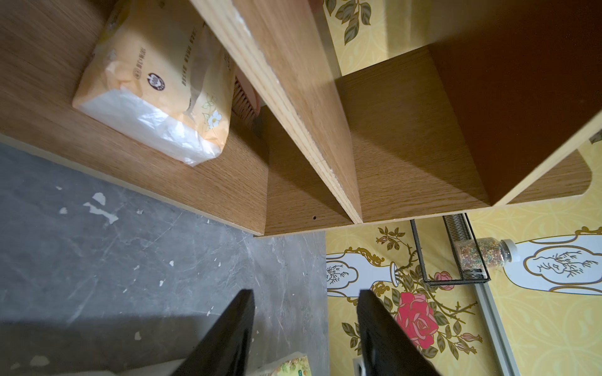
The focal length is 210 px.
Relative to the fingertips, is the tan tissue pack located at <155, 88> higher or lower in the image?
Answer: In the image, the tan tissue pack located at <155, 88> appears higher than the fingertips.
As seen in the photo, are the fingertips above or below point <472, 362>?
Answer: The fingertips appear above point <472, 362> in the photo.
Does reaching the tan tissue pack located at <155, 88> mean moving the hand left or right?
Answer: Easy: left.
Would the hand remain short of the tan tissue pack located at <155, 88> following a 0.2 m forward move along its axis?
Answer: No.
